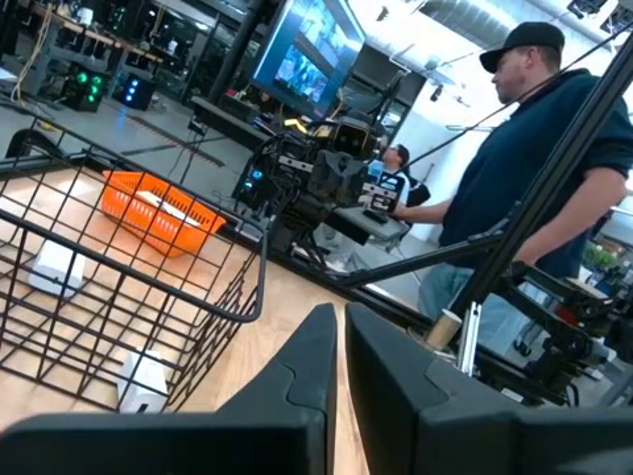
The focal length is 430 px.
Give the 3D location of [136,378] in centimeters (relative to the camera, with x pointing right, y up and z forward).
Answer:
(-13.2, -10.3, 30.4)

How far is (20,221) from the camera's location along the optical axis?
21.9cm

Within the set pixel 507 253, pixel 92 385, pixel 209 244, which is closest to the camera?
pixel 92 385

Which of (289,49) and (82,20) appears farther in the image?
(82,20)

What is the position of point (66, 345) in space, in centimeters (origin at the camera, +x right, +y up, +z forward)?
(-20.0, -8.6, 33.0)

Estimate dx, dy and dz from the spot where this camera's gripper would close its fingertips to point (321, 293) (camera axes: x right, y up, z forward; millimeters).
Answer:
(2, -77, 636)

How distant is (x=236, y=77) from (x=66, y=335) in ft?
3.997

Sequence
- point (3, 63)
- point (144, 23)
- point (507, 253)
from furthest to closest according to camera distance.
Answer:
point (144, 23), point (3, 63), point (507, 253)

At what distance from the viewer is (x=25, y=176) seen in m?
0.511

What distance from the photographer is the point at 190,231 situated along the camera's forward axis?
56.9 centimetres

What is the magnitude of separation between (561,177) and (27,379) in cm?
79.3

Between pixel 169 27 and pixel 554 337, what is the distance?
465.6 centimetres

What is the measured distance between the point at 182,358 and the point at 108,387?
8.4cm

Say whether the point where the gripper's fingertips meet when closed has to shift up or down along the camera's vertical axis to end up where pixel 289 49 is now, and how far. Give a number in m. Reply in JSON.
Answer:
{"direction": "up", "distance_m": 0.644}

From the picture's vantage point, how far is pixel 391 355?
7.6 centimetres

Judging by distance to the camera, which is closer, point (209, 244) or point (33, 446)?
point (33, 446)

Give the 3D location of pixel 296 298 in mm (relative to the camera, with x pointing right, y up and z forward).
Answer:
(-33, -96, 666)

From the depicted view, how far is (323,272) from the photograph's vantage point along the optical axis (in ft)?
2.576

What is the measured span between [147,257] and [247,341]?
172mm

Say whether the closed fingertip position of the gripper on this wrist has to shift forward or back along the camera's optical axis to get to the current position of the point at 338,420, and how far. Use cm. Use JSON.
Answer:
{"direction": "forward", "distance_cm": 32.1}

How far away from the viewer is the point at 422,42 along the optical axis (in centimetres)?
458.0

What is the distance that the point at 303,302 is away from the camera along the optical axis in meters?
0.668

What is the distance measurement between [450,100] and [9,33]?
4.219m

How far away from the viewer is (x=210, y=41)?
4381 mm

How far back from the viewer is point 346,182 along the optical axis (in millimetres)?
594

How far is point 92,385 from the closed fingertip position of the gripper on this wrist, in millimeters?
277
